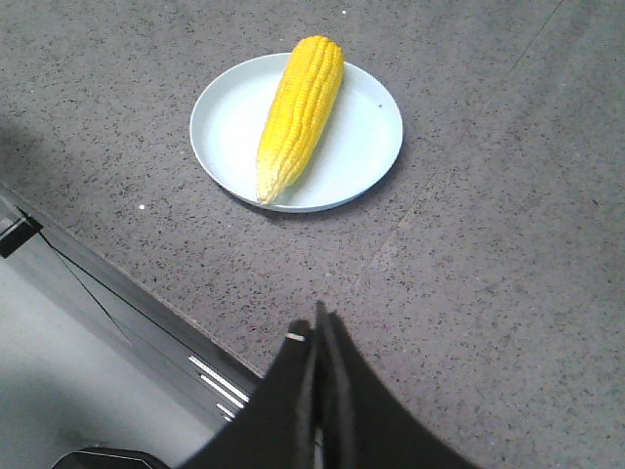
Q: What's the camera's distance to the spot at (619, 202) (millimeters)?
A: Somewhere near 405 millimeters.
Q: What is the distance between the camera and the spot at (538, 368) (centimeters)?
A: Estimated at 33 centimeters.
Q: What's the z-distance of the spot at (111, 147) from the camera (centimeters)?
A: I'd say 42 centimeters.
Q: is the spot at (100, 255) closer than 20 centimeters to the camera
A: No.
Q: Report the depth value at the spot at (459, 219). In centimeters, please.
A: Estimated at 39 centimeters.
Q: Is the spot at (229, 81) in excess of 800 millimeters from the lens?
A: No.
